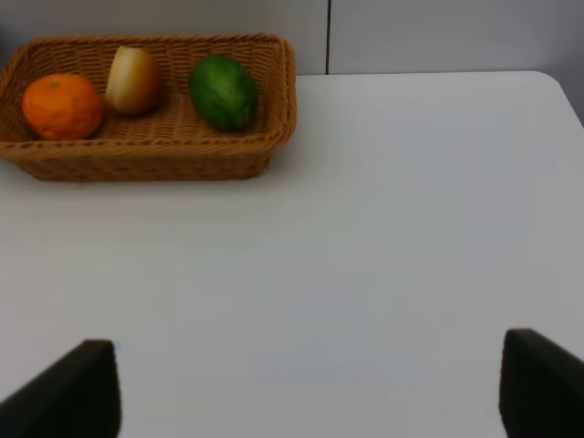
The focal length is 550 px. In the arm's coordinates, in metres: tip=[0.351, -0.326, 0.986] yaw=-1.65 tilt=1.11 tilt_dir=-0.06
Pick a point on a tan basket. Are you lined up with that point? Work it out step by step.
Tan basket: pixel (138, 160)
Spot straight below the gripper: below the image
Offset right in the image: about -0.151 m
Offset up in the image: about 0.322 m
Image right, in the arm's axes = (cos(yaw), sin(yaw)) = (cos(-1.65), sin(-1.65)) = (-0.079, -0.997)
Image up, in the arm's axes = (-sin(yaw), cos(yaw)) = (0.997, -0.079)
Move = offset right * image right + offset up * image up = -0.151 * (-0.079, -0.997) + 0.322 * (0.997, -0.079) = (0.333, 0.125) m
New position = tip + move = (0.351, -0.326) + (0.333, 0.125) = (0.684, -0.201) m
Distance to move = sqrt(0.333^2 + 0.125^2) = 0.356 m
Lined up (within 0.02 m)? 0.356 >= 0.02, so no
